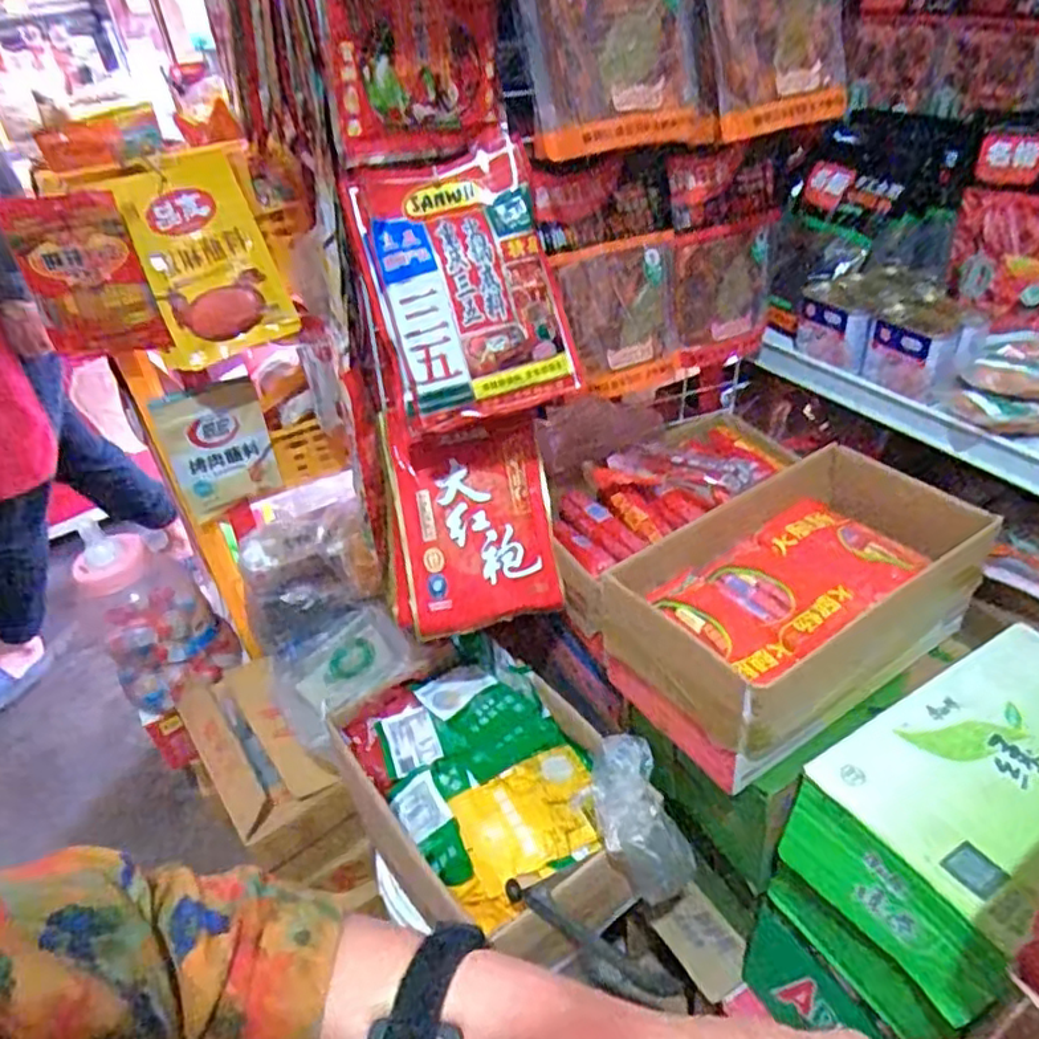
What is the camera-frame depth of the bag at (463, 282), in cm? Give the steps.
Edge pixels: (426, 165), (490, 417)
Real size across the view: about 25.5 cm
Apparent size = sqrt((490 - 426)^2 + (417 - 165)^2) = 260 px
Focal length: about 760 px
Depth = focal length * real size / apparent size = 760 * 25.5 / 260 = 74.5 cm
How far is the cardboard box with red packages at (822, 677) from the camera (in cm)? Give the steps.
Edge pixels: (650, 722), (958, 497)
Real size across the view: about 39.7 cm
Apparent size = sqrt((958 - 650)^2 + (722 - 497)^2) = 381 px
Depth = focal length * real size / apparent size = 760 * 39.7 / 381 = 79.2 cm
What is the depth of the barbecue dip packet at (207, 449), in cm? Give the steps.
Edge pixels: (180, 392), (216, 518)
Real size across the view: about 20.6 cm
Apparent size = sqrt((216 - 180)^2 + (518 - 392)^2) = 131 px
Depth = focal length * real size / apparent size = 760 * 20.6 / 131 = 119.5 cm
